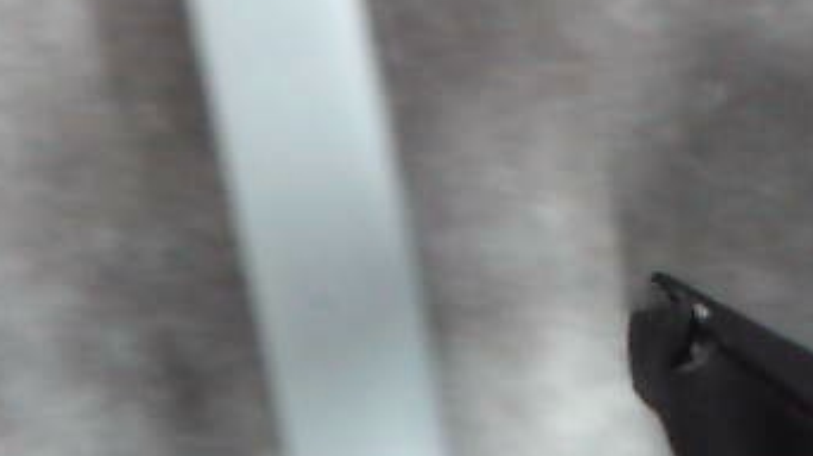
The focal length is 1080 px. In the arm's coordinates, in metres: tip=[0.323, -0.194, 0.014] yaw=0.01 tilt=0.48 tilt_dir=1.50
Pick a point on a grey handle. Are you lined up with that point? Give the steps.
Grey handle: pixel (276, 122)
Spot straight below the gripper: (307, 314)
Gap right in the image ~ -0.004 m
Gap up in the image ~ 0.023 m
Image right, in the arm's axes = (cos(yaw), sin(yaw)) = (cos(0.01), sin(0.01)) = (1.000, 0.010)
Image up, in the arm's axes = (-sin(yaw), cos(yaw)) = (-0.010, 1.000)
Move = gap right * image right + gap up * image up = -0.004 * (1.000, 0.010) + 0.023 * (-0.010, 1.000) = (-0.004, 0.023) m
New position = tip + move = (0.323, -0.194) + (-0.004, 0.023) = (0.319, -0.171) m
Distance to move = sqrt((-0.004)**2 + 0.023**2) = 0.023 m
Lined up (within 0.02 m)? 0.023 >= 0.02, so no
